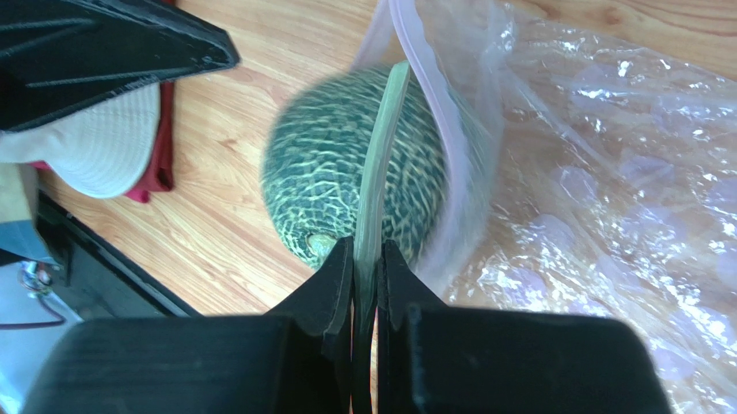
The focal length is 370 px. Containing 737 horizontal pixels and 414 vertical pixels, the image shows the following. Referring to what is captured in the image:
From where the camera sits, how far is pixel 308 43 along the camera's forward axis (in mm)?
279

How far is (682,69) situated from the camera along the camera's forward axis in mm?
185

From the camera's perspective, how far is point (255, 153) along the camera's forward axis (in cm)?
32.7

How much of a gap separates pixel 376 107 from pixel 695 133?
166mm

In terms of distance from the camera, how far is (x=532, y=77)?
0.216 metres

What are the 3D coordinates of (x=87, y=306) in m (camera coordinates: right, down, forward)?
(-0.401, 0.147, 0.533)

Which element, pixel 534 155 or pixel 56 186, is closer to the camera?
pixel 534 155

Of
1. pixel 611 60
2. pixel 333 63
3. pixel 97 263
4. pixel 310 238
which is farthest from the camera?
pixel 97 263

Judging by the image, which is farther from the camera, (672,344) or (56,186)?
(56,186)

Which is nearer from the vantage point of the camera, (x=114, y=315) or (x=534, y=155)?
(x=534, y=155)

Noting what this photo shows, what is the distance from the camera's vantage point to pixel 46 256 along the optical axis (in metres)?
0.503

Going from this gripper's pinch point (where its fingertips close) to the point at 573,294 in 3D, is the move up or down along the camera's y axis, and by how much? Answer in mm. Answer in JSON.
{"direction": "down", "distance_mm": 38}

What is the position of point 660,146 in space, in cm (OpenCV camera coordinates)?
(15.8, -3.1, 19.5)

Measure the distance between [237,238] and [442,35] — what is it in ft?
0.841

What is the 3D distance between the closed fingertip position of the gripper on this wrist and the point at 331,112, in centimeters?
6.4

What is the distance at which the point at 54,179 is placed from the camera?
0.505 metres

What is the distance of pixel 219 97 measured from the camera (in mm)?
332

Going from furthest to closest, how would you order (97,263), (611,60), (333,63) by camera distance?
(97,263) > (333,63) > (611,60)

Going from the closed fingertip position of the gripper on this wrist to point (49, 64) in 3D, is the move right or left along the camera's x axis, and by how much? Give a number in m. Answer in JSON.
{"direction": "left", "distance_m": 0.095}

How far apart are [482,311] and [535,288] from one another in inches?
9.21

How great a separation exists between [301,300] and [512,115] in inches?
7.47

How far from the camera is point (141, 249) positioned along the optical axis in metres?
0.443

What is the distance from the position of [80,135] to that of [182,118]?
0.277 feet

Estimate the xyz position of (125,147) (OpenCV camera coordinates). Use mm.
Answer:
(-225, -55, 349)

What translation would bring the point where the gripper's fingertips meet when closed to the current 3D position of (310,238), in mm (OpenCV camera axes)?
(-23, -3, 11)

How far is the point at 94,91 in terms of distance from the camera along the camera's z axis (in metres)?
0.122

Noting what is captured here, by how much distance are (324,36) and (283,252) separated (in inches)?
7.26
